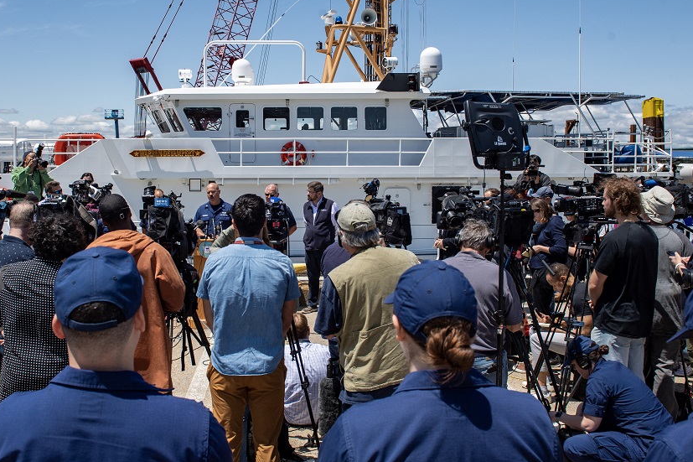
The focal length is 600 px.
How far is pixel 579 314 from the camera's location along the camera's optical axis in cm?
625

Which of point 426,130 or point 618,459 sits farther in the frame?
point 426,130

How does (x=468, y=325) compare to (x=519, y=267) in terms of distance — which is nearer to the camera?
(x=468, y=325)

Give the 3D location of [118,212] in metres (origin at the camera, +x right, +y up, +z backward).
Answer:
(-1.51, 0.12, -3.88)

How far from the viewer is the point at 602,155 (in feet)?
52.0

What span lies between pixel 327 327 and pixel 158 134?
11716mm

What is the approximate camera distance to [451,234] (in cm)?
548

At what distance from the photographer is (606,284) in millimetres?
4380

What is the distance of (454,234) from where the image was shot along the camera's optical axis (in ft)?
18.0

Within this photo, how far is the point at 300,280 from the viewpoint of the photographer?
429 inches

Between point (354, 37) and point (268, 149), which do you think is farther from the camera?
point (354, 37)

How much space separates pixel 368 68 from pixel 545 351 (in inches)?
540

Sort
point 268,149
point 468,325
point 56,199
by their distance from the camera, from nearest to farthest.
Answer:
point 468,325 < point 56,199 < point 268,149

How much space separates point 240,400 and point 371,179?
938cm

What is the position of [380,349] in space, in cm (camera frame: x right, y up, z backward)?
(19, -66, -347)

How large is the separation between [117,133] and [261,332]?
648 inches

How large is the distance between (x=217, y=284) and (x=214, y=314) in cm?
18

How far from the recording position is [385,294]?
11.5ft

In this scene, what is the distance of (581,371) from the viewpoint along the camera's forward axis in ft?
13.3

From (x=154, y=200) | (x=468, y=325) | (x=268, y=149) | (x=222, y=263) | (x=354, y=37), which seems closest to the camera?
(x=468, y=325)

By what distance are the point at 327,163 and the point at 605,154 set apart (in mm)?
7133

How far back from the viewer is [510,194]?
594 cm

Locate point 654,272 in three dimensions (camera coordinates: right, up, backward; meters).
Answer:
(2.08, -0.28, -4.32)
